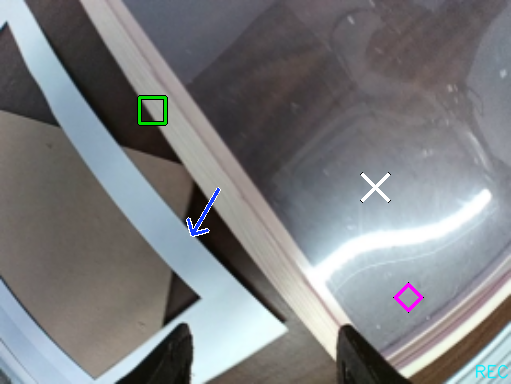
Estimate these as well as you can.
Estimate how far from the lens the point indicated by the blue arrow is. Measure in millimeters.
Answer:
145
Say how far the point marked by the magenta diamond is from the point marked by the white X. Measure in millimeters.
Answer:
76
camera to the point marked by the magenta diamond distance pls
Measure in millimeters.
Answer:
147
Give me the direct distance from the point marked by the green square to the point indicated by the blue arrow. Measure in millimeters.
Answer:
74
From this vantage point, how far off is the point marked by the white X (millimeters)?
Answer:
139
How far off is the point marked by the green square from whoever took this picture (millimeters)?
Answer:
138
